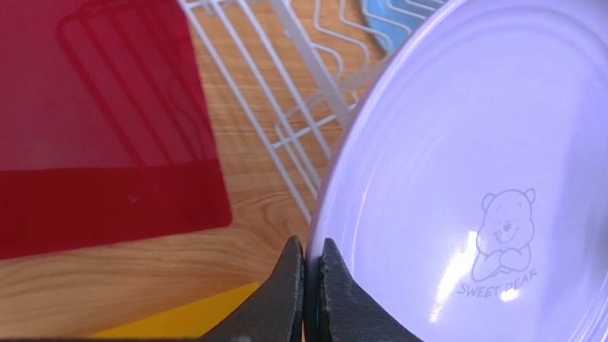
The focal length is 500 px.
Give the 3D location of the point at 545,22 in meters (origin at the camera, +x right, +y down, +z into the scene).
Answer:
(0.080, -0.049, 0.164)

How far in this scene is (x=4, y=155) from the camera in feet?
0.866

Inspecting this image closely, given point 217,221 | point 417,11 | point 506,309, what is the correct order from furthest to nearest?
point 417,11, point 217,221, point 506,309

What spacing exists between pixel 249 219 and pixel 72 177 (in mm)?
114

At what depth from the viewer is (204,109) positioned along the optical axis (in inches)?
13.61

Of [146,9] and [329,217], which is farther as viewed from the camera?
[146,9]

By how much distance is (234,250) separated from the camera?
32.6cm

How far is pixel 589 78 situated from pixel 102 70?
266 millimetres

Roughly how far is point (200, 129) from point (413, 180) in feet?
0.685

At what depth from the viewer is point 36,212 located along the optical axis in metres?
0.264

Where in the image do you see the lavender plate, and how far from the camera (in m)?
(530,116), 0.178 m

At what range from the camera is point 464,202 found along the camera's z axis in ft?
0.581

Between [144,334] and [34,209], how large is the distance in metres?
0.088

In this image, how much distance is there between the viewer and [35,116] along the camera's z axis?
28.0cm

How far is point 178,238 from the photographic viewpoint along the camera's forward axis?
0.307 meters

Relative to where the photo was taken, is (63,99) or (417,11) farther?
(417,11)

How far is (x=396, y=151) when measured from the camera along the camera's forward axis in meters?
0.154

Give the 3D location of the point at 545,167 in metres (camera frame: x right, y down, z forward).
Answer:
(0.094, -0.001, 0.190)
